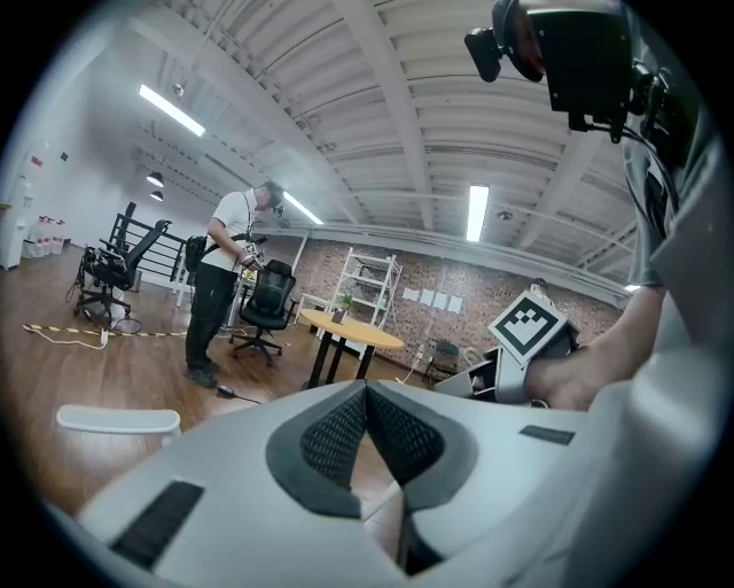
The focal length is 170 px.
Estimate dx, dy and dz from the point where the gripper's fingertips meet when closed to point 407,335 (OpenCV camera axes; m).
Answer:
(0.823, 0.989, 3.603)

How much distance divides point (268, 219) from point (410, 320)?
6144 mm

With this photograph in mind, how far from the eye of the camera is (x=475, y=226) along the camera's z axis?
224.8 cm

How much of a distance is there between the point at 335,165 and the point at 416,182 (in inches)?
64.70

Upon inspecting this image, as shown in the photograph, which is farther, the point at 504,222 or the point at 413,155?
the point at 504,222

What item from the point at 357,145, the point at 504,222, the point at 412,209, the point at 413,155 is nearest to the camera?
the point at 413,155

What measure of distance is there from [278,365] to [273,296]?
0.926 meters

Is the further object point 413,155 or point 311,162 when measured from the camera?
point 311,162

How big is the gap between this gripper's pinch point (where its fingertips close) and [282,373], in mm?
2157

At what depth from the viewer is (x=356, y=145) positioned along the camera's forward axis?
2239 millimetres

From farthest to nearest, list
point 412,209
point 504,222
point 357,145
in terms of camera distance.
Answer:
point 412,209
point 504,222
point 357,145

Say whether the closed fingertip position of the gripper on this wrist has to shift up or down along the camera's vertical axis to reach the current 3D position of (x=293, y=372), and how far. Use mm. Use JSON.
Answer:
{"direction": "down", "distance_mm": 971}

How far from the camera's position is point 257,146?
2537 mm

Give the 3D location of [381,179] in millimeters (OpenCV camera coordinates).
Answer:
(207, -2052, 2925)

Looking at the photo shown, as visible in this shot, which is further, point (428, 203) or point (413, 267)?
point (413, 267)

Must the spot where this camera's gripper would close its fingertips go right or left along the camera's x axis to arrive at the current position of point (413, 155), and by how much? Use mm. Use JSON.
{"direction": "right", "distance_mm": 536}

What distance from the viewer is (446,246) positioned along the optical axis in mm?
3789

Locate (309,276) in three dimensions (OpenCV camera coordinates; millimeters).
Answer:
(-1935, -406, 5279)

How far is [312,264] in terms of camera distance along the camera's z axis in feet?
17.472

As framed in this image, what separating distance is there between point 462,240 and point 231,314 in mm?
4373

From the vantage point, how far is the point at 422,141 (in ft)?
5.981

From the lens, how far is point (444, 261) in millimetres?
3747

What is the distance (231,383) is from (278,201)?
1635 millimetres

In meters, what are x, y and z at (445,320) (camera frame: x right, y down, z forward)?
(1.603, 0.682, 3.477)

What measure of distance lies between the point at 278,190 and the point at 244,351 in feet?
6.350

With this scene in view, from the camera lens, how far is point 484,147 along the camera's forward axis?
5.163ft

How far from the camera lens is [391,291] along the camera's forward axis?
13.086ft
